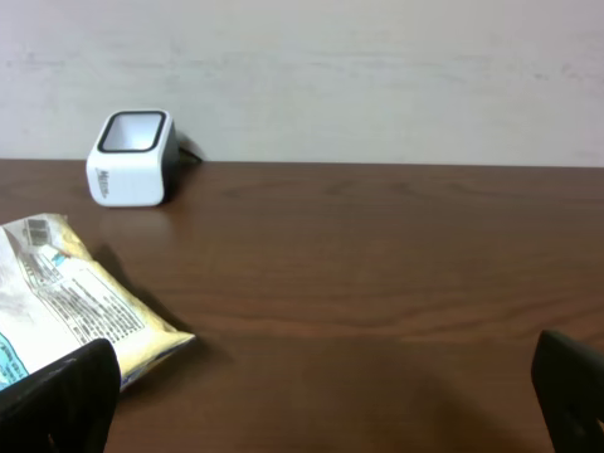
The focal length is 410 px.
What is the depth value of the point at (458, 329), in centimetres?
32.6 cm
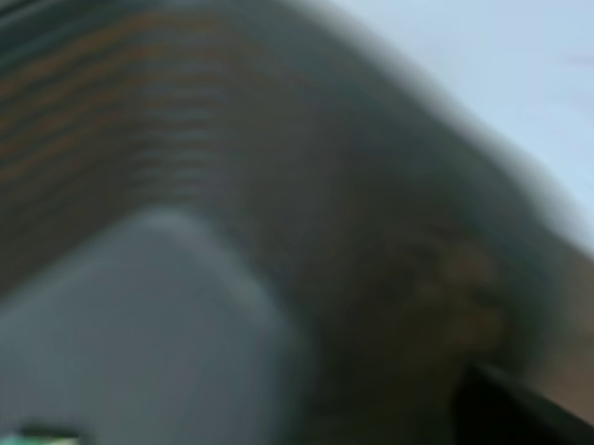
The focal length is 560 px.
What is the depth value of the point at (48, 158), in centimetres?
35.8 cm
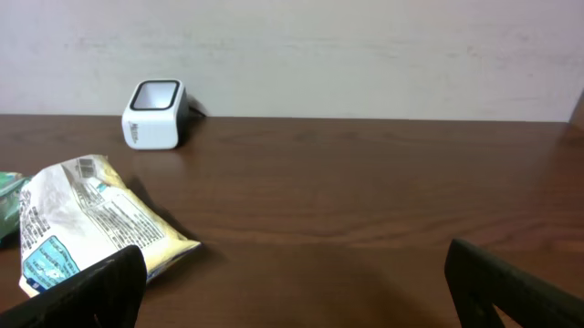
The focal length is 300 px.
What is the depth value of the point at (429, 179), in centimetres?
42.7 cm
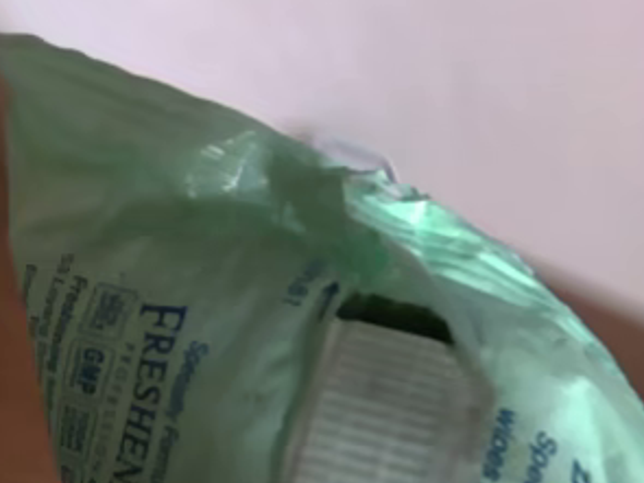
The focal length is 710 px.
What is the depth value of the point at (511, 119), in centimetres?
60.8 cm
